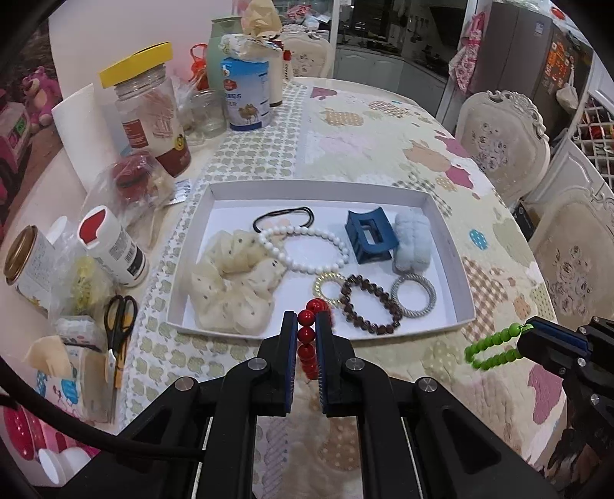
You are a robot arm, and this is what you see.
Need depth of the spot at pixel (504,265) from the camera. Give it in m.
Roughly 0.296 meters.
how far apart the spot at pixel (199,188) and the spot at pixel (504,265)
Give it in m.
Roughly 0.530 meters.
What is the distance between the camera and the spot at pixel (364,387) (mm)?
Roughly 66 millimeters.
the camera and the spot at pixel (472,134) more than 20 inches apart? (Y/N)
Y.
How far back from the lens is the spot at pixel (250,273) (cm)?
Roughly 23.4 centimeters.
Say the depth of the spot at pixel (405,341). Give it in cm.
Roughly 23.4 centimeters.
